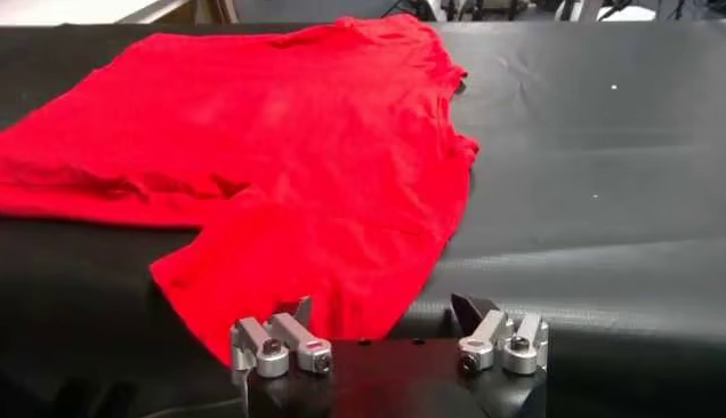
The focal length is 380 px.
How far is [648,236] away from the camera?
26.4cm

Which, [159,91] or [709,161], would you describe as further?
[159,91]

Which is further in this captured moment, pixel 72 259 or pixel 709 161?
pixel 709 161

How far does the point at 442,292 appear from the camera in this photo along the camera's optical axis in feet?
0.779

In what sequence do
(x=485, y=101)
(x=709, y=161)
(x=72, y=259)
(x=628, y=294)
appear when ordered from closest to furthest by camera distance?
(x=628, y=294) < (x=72, y=259) < (x=709, y=161) < (x=485, y=101)

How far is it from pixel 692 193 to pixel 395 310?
260 mm

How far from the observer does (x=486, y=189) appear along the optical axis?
0.310m

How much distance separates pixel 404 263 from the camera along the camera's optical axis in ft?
0.827

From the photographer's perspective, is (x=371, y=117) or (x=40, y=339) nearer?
(x=40, y=339)

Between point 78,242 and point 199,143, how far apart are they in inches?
5.24

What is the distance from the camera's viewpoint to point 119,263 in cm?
26.9

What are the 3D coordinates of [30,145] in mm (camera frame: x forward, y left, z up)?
(364, 322, 61)

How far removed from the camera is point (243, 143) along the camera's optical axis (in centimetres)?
36.3

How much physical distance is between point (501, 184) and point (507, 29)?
1.203 feet

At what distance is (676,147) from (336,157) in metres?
0.310

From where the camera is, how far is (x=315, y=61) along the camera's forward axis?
494 millimetres

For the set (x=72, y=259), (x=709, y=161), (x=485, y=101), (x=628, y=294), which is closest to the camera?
(x=628, y=294)

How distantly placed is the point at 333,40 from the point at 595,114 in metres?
0.350

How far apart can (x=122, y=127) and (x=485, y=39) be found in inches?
18.79

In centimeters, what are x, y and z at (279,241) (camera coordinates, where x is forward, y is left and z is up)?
(26.7, 6.0, -2.3)

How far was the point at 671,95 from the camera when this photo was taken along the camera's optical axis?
40.5 cm

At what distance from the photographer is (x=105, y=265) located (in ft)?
0.881

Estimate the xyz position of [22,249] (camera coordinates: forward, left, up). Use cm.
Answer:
(27.8, 25.3, -3.0)
